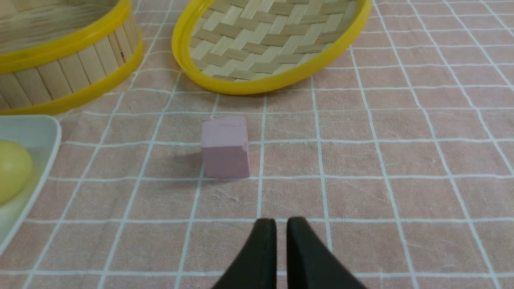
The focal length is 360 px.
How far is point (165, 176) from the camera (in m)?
0.29
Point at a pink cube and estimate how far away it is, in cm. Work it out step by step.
Position in the image: (225, 153)
Edges: (223, 118), (226, 178)
Span in pixels = √((226 - 223)² + (178 - 118)²) = 60 px
Physical span ≈ 4.7 cm
Depth = focal length · physical span / span in pixels = 360 · 4.7 / 60 = 28.2 cm
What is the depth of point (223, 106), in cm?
35.3
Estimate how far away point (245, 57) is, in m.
0.40
